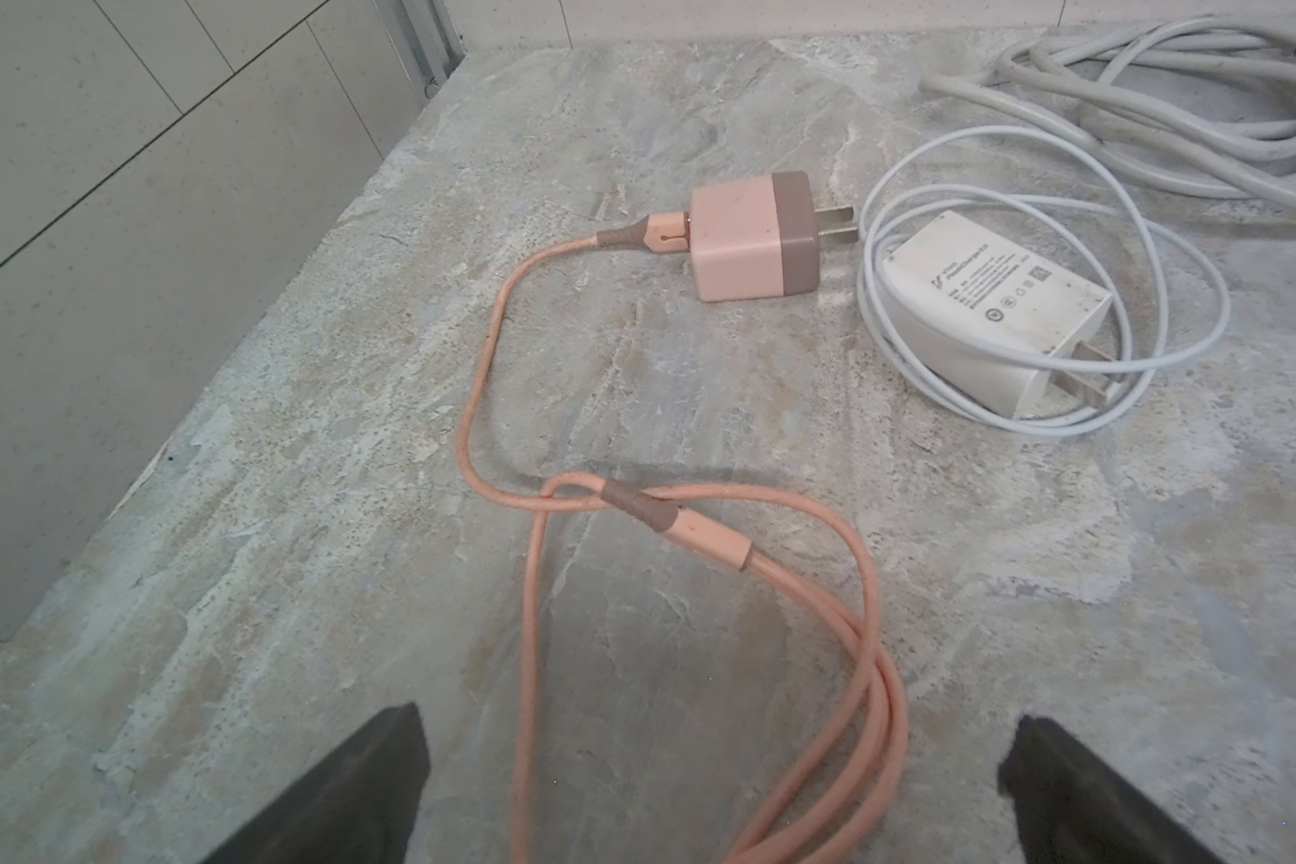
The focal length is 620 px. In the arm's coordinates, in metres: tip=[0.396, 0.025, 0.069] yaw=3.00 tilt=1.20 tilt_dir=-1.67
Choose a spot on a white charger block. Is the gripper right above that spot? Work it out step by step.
White charger block: at (998, 291)
Where the gripper would land: (742, 819)
Gap right in the picture ≈ 0.087 m
Gap up in the picture ≈ 0.122 m
Picture right, in the arm's axes = (cos(yaw), sin(yaw)) = (cos(3.00), sin(3.00)) = (-0.990, 0.141)
Picture up, in the arm's axes = (-sin(yaw), cos(yaw)) = (-0.141, -0.990)
Move = gap right × picture right + gap up × picture up = 0.087 × (-0.990, 0.141) + 0.122 × (-0.141, -0.990) = (-0.103, -0.109) m
New position = tip + move = (0.396, 0.025) + (-0.103, -0.109) = (0.293, -0.084) m
Distance to move = √((-0.103)² + (-0.109)²) = 0.150 m
Lined up (within 0.02 m)? 0.150 ≥ 0.02, so no
